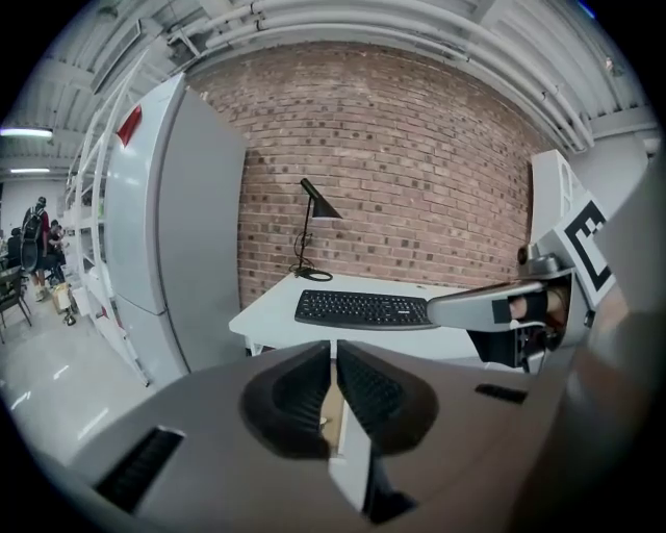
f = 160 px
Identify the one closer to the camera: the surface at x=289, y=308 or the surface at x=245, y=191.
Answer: The surface at x=289, y=308 is closest.
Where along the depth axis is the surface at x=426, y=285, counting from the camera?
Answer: Close to 86.4 cm.
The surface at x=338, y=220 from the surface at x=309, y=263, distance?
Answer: approx 29.4 cm
